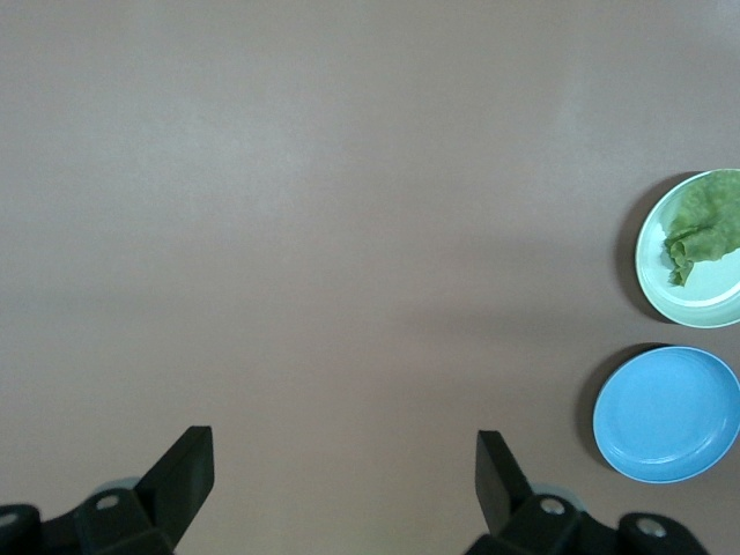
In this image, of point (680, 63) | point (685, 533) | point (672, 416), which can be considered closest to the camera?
point (685, 533)

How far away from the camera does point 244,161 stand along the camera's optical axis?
1.833 ft

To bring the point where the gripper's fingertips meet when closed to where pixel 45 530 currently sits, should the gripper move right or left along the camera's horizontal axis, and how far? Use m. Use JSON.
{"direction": "left", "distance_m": 0.066}

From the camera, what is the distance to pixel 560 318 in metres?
0.594

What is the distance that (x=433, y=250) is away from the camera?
0.578 meters

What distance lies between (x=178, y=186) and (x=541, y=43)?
47.9 cm

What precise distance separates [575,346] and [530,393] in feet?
0.290

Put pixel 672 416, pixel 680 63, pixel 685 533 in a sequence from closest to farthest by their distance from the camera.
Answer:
pixel 685 533
pixel 680 63
pixel 672 416

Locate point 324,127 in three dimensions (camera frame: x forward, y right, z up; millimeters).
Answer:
(551, -61, 191)

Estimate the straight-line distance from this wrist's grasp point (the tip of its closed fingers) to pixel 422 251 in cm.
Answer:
43.2

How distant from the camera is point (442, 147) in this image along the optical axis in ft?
1.821

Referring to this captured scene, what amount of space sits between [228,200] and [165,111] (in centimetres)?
13.0

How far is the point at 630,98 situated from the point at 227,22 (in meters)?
0.498

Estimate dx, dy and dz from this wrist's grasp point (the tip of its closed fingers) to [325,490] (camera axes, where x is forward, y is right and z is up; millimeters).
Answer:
(476, -59, -237)

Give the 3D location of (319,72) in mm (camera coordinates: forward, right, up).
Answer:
(540, -65, 254)

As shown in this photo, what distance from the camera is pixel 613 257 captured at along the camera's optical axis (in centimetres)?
57.9

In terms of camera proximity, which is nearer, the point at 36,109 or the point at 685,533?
the point at 685,533

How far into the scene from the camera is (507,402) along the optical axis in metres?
0.615

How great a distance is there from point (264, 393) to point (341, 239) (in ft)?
0.779

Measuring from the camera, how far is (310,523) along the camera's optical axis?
0.650 m

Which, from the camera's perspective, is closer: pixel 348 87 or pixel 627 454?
pixel 348 87

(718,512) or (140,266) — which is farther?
(718,512)

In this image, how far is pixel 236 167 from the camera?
0.560 m

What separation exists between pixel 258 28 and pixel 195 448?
537mm

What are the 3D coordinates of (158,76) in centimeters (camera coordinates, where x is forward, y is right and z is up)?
(54.1, -26.1, 25.0)

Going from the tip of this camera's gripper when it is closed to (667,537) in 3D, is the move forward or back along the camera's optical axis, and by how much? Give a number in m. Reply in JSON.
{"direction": "back", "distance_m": 0.071}

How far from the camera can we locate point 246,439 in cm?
62.7
